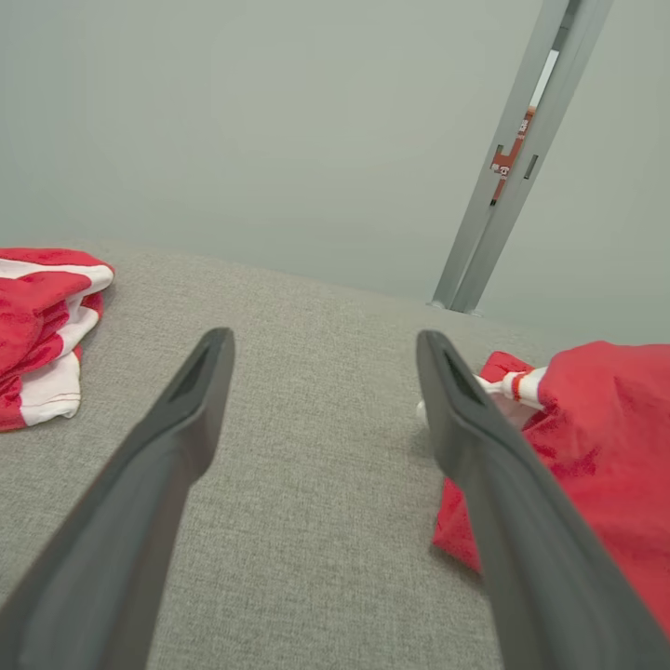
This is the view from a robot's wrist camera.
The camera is 19.6 cm above the table.
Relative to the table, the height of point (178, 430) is 13.7 cm.
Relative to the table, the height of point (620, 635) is 14.7 cm.
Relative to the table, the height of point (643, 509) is 3.4 cm.
